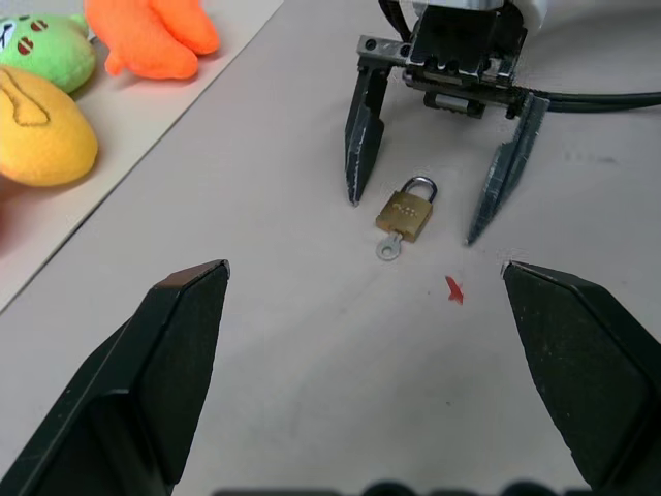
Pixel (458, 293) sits 7.9 inches from the camera.
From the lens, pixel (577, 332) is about 2.9 inches away.
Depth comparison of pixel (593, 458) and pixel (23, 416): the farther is pixel (23, 416).
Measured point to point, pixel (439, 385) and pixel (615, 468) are 4.5 inches apart.
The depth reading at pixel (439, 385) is 6.9 inches.
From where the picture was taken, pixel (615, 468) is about 2.5 inches away.
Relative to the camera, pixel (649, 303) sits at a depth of 7.1 inches.
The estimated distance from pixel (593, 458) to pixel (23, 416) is 9.2 inches.
